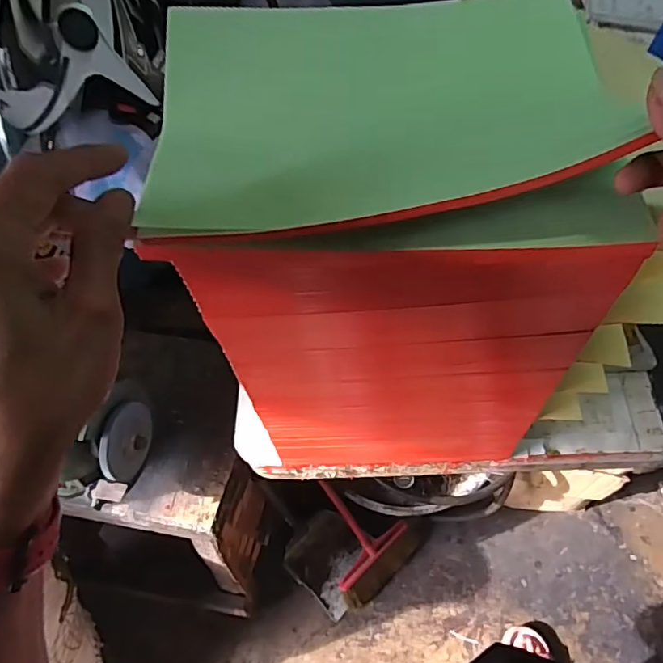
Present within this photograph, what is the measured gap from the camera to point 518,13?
40.2cm

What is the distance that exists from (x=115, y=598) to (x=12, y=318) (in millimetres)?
1470

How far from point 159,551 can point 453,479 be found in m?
0.856

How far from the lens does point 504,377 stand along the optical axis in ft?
1.535

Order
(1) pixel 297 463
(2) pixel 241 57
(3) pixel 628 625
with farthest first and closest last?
(3) pixel 628 625, (1) pixel 297 463, (2) pixel 241 57

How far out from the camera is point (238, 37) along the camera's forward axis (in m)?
0.396

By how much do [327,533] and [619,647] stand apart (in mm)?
814

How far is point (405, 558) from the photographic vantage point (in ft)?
4.477

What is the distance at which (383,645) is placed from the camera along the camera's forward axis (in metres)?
1.296

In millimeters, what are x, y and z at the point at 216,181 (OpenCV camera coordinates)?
(-66, -86, 329)

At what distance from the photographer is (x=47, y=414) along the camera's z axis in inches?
8.25

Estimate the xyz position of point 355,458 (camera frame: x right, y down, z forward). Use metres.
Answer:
(0.030, 0.156, 0.633)

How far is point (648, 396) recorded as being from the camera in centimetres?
66.8

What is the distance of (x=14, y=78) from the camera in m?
0.720

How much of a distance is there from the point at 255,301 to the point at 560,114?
0.261 meters

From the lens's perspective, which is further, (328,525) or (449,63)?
(328,525)

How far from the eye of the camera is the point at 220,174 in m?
0.338

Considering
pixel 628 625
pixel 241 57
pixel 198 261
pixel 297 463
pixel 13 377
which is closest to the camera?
pixel 13 377

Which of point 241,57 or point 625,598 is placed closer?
point 241,57

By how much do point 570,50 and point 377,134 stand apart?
148 millimetres

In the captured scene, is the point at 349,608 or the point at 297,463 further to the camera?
the point at 349,608

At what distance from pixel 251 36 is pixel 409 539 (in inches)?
50.01

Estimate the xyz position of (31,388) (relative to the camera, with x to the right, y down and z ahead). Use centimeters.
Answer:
(-11.0, 2.2, 20.6)
